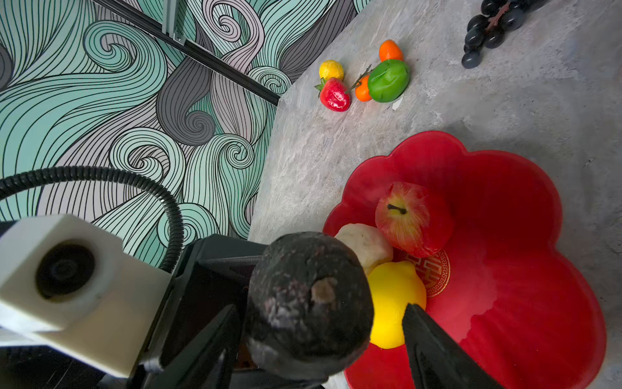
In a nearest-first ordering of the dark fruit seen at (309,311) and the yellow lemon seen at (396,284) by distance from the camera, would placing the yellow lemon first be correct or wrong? wrong
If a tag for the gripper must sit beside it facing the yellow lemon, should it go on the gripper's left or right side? right
